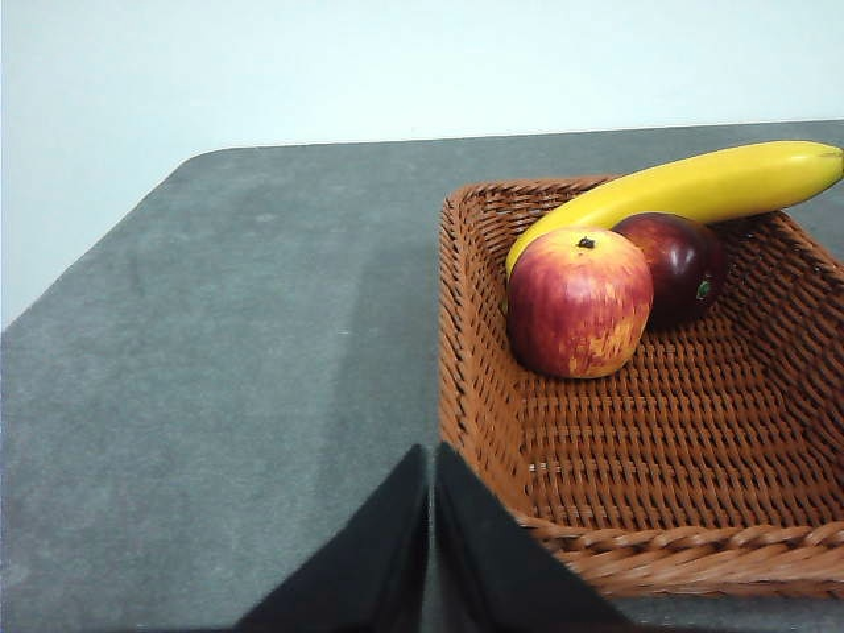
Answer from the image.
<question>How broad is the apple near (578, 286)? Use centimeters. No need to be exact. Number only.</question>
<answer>7</answer>
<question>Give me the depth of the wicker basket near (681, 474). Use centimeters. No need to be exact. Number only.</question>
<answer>26</answer>
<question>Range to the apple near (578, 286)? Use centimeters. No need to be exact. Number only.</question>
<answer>27</answer>
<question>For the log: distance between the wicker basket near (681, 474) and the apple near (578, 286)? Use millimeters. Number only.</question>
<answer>91</answer>
